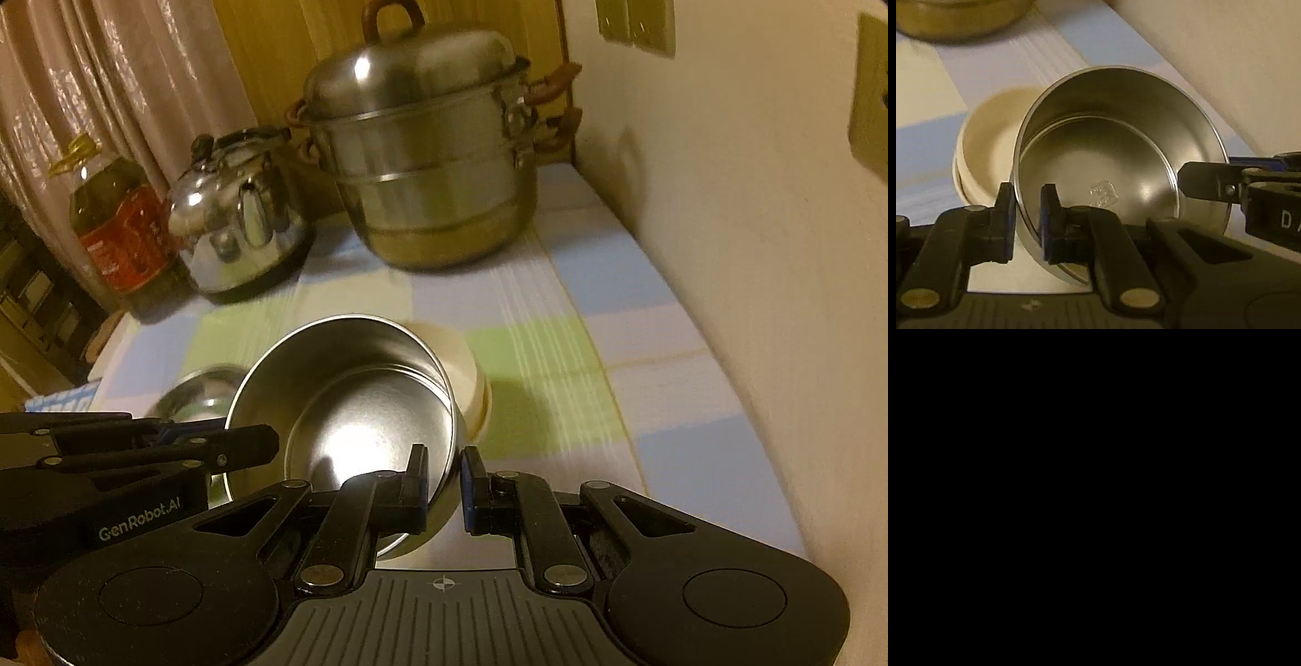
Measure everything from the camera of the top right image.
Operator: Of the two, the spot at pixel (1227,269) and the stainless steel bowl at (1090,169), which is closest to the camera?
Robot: the spot at pixel (1227,269)
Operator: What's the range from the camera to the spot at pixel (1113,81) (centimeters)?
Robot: 19.6 centimeters
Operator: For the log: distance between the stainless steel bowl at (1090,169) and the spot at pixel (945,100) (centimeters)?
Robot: 25.7 centimeters
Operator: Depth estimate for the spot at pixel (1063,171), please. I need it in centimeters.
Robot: 20.9 centimeters
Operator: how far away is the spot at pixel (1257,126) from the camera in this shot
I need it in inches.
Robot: 18.1 inches
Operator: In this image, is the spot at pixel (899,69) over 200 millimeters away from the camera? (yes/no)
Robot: yes
